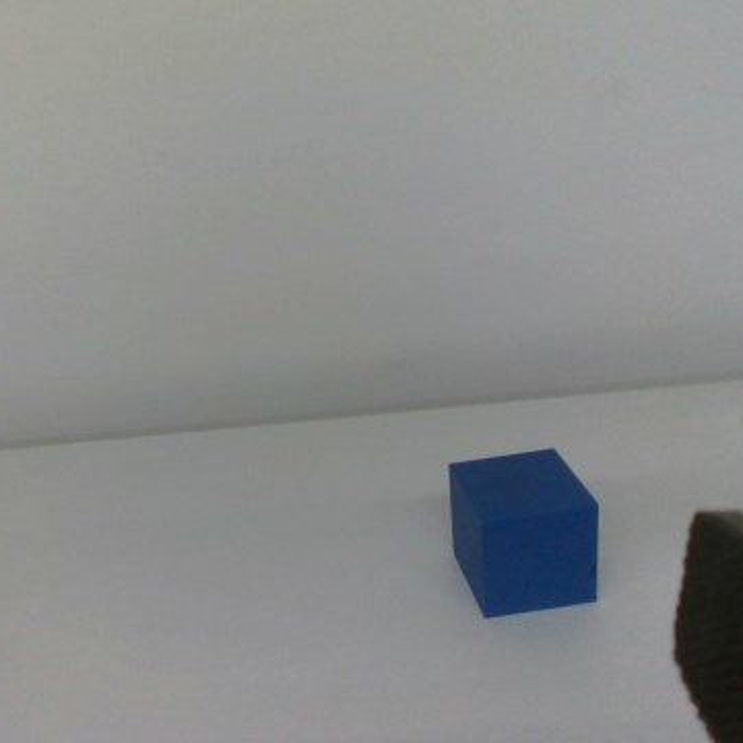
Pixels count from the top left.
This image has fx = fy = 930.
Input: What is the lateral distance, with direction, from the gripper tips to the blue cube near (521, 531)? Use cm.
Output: right: 9.8 centimeters
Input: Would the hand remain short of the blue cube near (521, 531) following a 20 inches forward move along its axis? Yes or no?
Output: no
